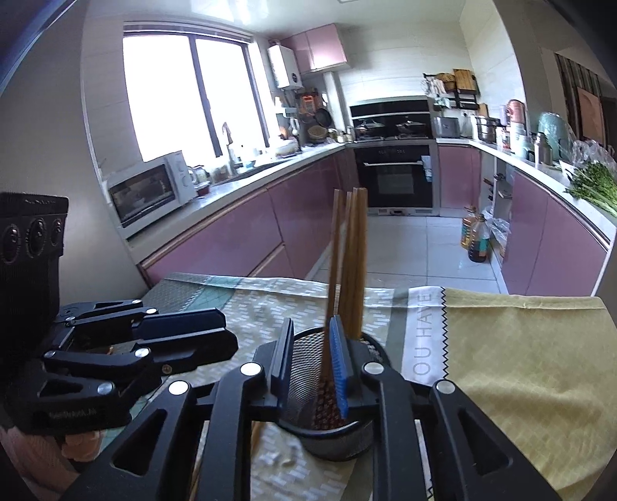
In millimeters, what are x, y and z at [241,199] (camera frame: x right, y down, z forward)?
(-295, -292, 961)

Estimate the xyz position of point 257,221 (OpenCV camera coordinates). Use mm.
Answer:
(-242, -208, 1062)

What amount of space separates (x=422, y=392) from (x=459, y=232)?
84.40 inches

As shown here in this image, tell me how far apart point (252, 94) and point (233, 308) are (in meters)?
2.331

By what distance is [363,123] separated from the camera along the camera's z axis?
2.119m

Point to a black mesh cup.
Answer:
(331, 443)

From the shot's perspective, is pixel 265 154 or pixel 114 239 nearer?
pixel 114 239

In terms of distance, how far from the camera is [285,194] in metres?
1.268

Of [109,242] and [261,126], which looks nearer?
[109,242]

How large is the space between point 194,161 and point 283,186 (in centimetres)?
75.3

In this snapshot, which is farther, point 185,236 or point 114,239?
point 185,236

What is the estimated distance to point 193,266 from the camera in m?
0.743

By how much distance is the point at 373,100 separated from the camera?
1.998 m

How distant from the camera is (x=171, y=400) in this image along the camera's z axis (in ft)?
0.186

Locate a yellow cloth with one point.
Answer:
(520,366)

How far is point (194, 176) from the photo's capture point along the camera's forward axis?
1229 mm

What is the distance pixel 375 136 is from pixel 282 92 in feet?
3.483

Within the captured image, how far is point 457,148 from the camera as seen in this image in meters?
1.602

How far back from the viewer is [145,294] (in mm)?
505
